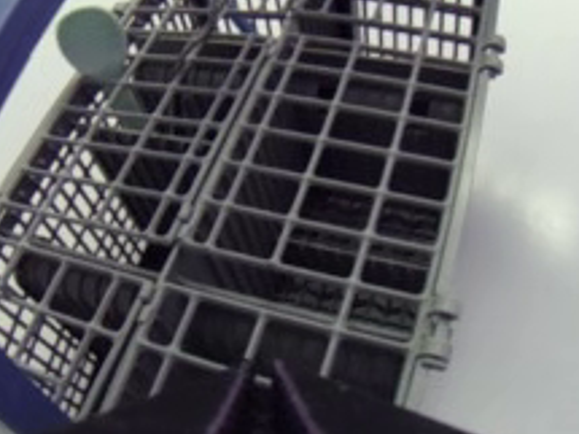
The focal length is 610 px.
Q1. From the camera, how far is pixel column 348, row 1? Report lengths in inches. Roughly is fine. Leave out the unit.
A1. 9

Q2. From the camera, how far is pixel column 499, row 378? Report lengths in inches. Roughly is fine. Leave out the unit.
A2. 10

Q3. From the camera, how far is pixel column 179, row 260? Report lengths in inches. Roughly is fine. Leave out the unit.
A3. 7

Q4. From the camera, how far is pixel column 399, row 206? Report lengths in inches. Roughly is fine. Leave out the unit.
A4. 7

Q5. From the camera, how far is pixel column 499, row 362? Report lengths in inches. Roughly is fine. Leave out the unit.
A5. 10

